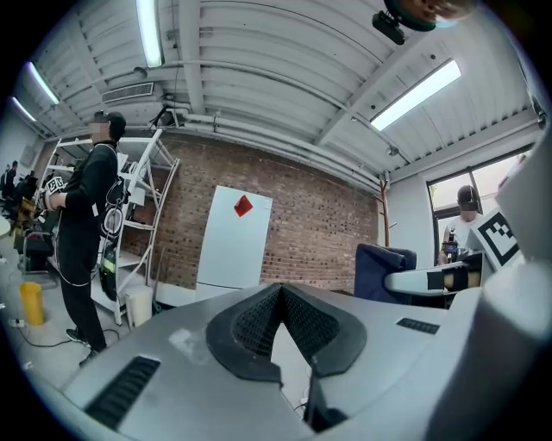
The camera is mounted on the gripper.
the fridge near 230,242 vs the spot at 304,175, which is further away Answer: the spot at 304,175
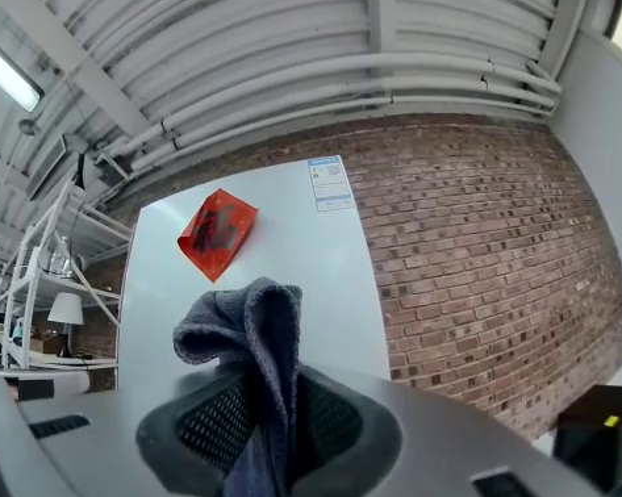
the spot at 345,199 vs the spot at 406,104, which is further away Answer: the spot at 406,104
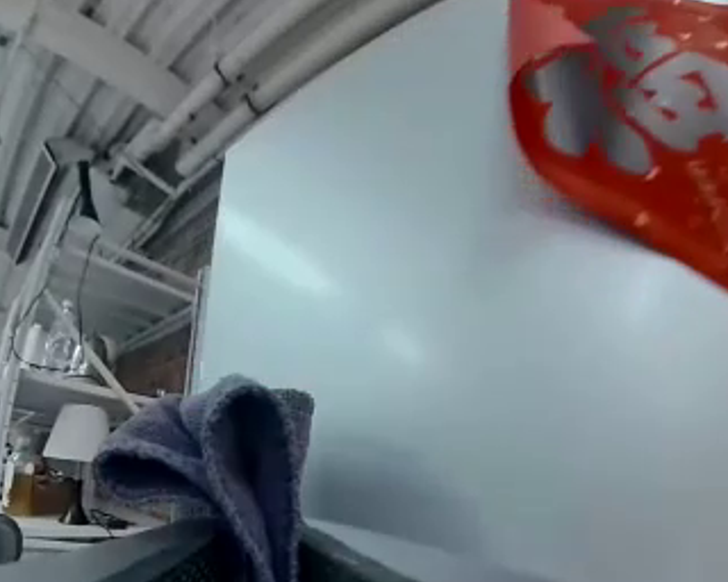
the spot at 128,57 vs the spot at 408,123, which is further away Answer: the spot at 128,57
